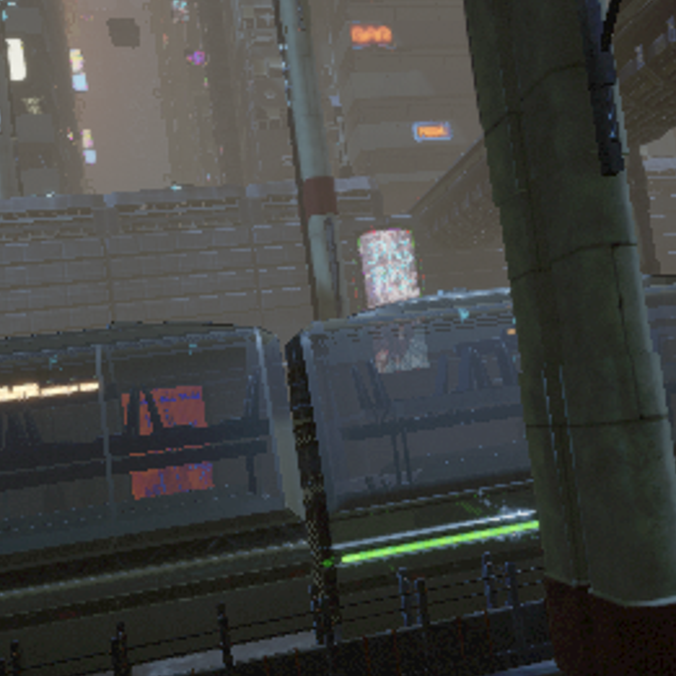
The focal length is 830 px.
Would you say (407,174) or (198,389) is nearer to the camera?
(198,389)

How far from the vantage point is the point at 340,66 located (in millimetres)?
50738

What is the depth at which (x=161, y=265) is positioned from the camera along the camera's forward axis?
116 ft

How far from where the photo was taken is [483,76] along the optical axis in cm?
1002

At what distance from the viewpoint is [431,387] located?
37.1m

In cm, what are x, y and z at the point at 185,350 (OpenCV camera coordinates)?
(-628, 62, 3540)

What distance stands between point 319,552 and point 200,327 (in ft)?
12.6

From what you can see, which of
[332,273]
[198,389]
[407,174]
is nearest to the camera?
[332,273]

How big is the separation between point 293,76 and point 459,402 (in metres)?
15.1

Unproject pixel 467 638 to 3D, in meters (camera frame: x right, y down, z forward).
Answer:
(1.64, 3.76, 10.12)

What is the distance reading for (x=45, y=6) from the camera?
167 feet

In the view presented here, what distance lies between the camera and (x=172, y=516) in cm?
1088

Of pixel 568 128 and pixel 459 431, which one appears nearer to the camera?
pixel 568 128

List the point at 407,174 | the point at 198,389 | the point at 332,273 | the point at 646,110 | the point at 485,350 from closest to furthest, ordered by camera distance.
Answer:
the point at 485,350 < the point at 646,110 < the point at 332,273 < the point at 198,389 < the point at 407,174

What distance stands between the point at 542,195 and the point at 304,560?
5800 millimetres

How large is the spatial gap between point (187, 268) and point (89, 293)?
13.4ft

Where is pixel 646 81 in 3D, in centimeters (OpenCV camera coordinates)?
(766, -629, 2014)

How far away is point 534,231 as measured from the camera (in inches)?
370

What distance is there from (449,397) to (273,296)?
24.5 m

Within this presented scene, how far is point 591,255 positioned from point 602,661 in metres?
4.24

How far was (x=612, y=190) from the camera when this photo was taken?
26.9 feet

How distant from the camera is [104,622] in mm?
10743

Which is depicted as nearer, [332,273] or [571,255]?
[571,255]
